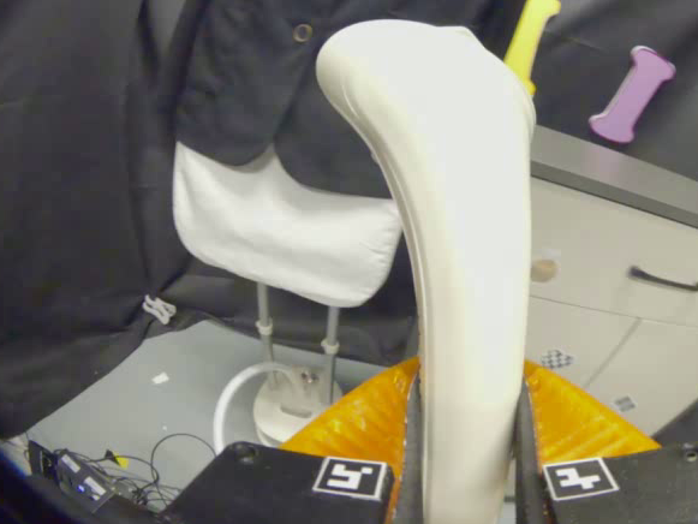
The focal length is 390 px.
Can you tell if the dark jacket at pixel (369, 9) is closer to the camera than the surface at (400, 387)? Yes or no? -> No.
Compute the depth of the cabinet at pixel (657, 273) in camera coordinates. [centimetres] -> 33.0 cm.
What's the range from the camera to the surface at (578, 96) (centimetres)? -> 73.1 cm.
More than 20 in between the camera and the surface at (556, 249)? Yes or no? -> No.
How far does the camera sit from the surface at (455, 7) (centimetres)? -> 32.6 cm.
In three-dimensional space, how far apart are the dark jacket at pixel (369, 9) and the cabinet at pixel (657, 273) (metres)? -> 0.467 m.
